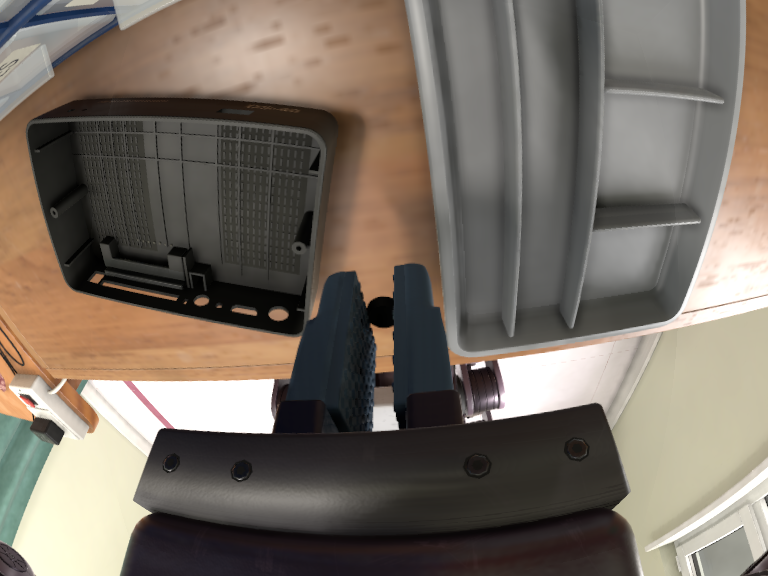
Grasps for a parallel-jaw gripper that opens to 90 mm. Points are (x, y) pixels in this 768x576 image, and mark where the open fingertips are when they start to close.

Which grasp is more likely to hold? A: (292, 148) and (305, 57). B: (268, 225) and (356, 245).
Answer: B

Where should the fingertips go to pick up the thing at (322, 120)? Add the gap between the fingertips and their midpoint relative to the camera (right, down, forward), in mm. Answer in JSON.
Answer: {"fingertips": [[168, 138], [195, 66]], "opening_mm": 37, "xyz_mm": [-90, -82, 136]}

